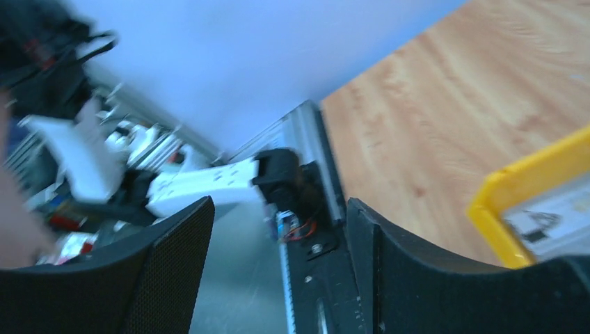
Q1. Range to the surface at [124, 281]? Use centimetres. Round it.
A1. 7

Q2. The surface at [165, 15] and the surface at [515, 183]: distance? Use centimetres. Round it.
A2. 64

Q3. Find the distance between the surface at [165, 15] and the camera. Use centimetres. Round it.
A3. 58

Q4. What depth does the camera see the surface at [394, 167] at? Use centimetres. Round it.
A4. 50

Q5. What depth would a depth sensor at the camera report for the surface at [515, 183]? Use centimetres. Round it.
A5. 32

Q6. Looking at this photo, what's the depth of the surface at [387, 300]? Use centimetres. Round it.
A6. 9

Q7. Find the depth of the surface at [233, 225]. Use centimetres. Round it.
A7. 69

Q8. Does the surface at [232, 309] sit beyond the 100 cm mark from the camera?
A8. No.

